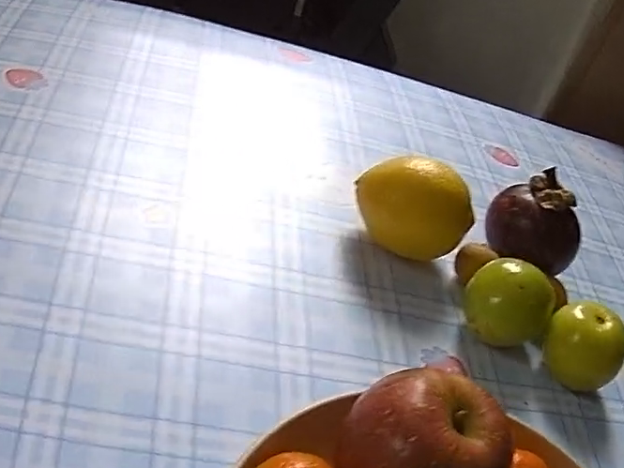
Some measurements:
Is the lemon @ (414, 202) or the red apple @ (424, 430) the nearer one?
red apple
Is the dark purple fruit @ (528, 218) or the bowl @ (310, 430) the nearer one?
bowl
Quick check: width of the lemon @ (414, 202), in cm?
5.7
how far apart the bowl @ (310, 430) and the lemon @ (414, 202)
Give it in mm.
149
